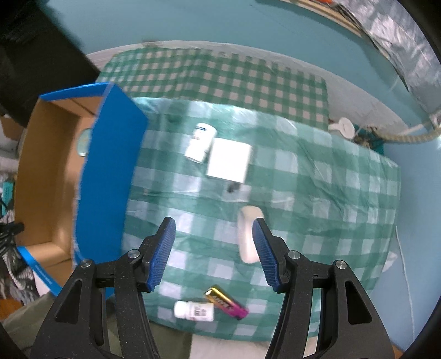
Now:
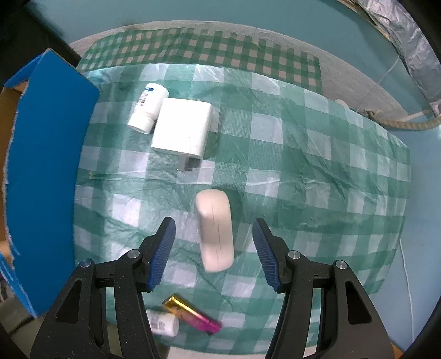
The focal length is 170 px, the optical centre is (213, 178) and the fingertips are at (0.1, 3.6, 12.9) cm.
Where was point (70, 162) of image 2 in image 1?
[125, 180]
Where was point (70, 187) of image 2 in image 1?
[124, 200]
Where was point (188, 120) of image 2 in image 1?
[235, 157]
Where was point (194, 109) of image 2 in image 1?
[239, 149]
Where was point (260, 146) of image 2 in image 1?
[281, 174]
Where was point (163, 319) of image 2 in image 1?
[204, 307]
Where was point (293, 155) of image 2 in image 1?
[304, 181]
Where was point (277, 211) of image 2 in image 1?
[292, 221]
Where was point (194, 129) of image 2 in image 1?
[240, 164]
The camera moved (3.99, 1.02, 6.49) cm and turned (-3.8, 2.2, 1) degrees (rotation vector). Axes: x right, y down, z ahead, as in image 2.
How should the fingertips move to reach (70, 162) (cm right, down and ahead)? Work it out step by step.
In image 1: (125, 180)
Lens distortion: too large to triangulate
Estimated depth ≈ 15.0 cm
Right of the camera ≈ -17.3 cm
Down from the camera ≈ -2.0 cm
Offset = (right, down, depth) − fingertips = (-17.3, -2.0, 15.0) − (0.1, 3.6, 12.9) = (-17.4, -5.6, 2.1) cm
Between the fingers? no
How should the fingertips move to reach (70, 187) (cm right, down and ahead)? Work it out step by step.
In image 1: (124, 200)
Lens distortion: too large to triangulate
Estimated depth ≈ 15.7 cm
Right of the camera ≈ -17.9 cm
Down from the camera ≈ 1.1 cm
Offset = (right, down, depth) − fingertips = (-17.9, 1.1, 15.7) − (0.1, 3.6, 12.9) = (-18.0, -2.5, 2.8) cm
Between the fingers? no
